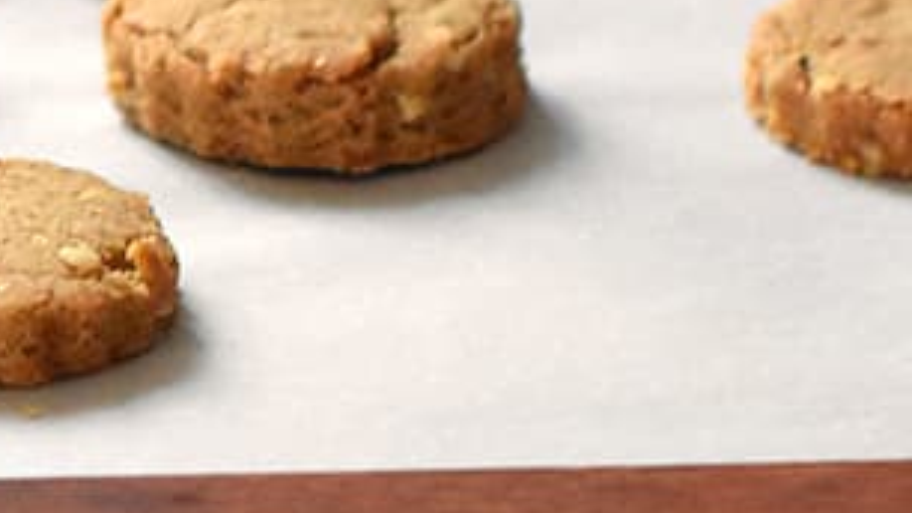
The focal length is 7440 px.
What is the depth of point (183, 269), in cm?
53.9
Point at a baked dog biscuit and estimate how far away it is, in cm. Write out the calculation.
Position in the image: (314, 55)
Edges: (102, 43), (520, 64)
Span in pixels = √((520 − 102)² + (64 − 43)²) = 419 px
True span ≈ 3.1 cm
Distance = focal length × true span ÷ span in pixels = 7440 × 3.1 ÷ 419 = 55.0 cm
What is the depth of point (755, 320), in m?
0.531
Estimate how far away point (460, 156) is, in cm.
55.8
